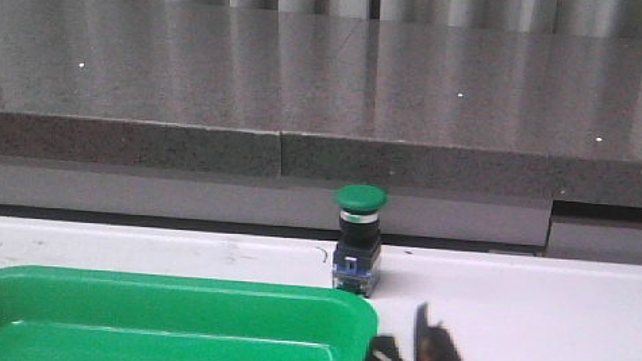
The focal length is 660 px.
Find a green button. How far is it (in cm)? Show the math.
Pixel: (362, 198)
Edge pixels: (337, 198), (385, 198)
Apparent span = 385 - 337 = 48 px
Physical span: about 3.5 cm
Depth = focal length * physical span / apparent span = 660 * 3.5 / 48 = 48.1 cm
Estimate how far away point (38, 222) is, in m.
0.562
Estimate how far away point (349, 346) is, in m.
0.405
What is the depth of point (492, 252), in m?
0.573
